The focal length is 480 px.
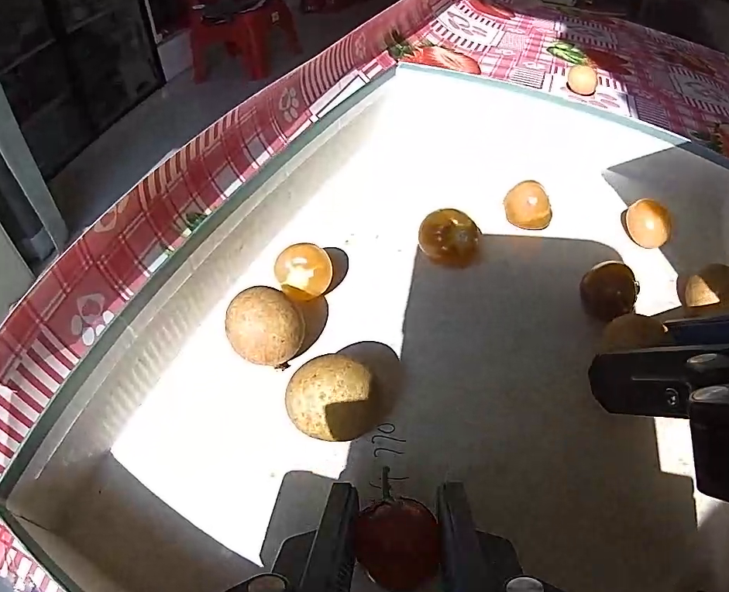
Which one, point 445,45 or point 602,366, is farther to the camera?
point 445,45

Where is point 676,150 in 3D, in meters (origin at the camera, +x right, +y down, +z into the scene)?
(0.164, -0.086, 0.211)

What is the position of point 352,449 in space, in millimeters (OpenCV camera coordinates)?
(-4, 44, 134)

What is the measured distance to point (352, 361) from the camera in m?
0.130

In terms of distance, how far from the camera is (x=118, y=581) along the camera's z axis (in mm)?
107

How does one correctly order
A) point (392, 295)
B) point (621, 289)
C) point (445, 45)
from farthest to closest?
1. point (445, 45)
2. point (392, 295)
3. point (621, 289)

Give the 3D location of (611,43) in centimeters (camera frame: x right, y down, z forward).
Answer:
(27.1, -30.5, 44.3)

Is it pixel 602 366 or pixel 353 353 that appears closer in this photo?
pixel 602 366

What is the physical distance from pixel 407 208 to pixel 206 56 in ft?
6.966

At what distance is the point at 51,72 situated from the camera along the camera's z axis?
1295 millimetres

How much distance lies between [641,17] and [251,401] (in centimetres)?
381.5

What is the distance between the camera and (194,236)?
158 mm

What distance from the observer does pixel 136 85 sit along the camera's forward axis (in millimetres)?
1712

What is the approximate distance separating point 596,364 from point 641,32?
617 mm

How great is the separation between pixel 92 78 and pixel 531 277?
6.251ft

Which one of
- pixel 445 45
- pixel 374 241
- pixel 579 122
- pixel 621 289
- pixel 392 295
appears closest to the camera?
pixel 621 289

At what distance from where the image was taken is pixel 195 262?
0.161 m

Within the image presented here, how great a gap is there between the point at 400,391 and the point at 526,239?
0.300 feet

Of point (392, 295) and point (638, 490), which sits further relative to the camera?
point (392, 295)

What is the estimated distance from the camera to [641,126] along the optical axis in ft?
0.711

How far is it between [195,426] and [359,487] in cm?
5.7

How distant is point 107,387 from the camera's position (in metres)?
0.134

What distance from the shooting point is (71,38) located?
1.326 m
